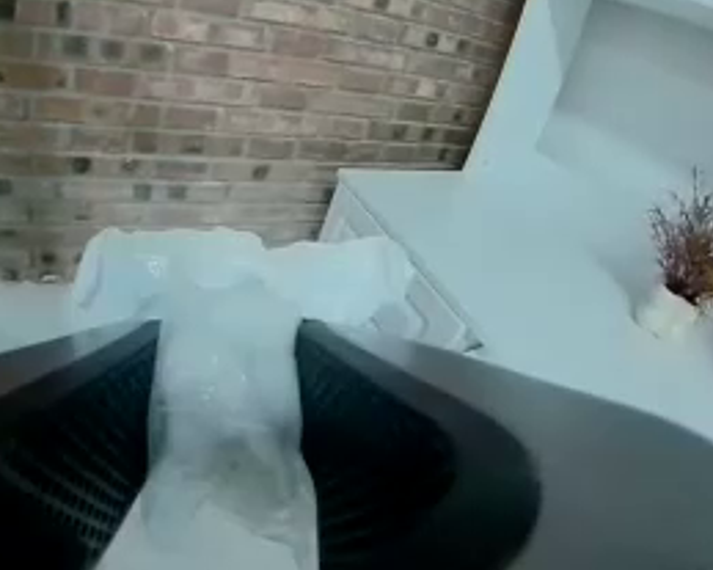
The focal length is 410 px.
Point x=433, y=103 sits ninety-nine centimetres from the camera.
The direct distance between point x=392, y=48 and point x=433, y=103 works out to twenty-two centimetres.
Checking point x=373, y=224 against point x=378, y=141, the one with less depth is point x=373, y=224.
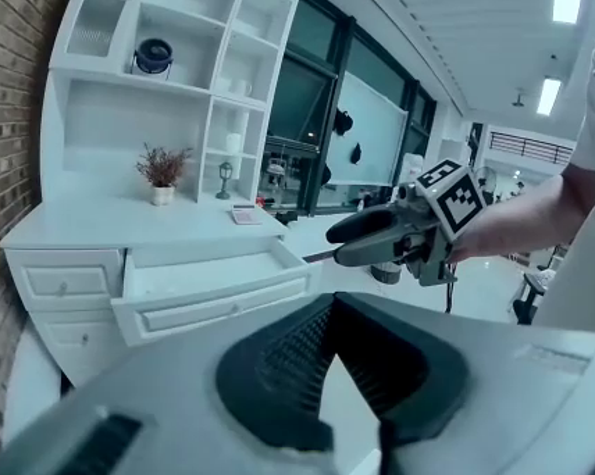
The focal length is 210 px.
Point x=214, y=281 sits seventy-two centimetres from the camera.
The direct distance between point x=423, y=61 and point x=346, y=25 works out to one hundred twenty-six centimetres.
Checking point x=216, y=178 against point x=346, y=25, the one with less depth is point x=216, y=178.
